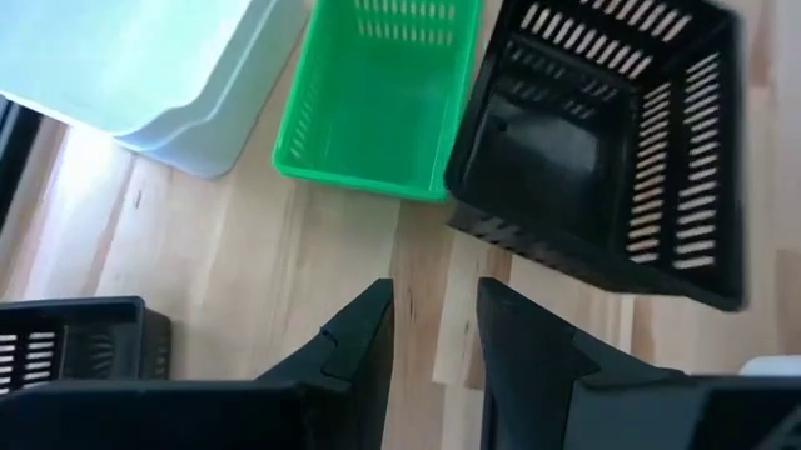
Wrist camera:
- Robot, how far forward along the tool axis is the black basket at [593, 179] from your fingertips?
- 20.1 centimetres
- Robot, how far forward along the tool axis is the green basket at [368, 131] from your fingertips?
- 23.3 centimetres
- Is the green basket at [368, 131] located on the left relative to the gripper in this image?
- yes
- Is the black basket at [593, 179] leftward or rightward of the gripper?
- right
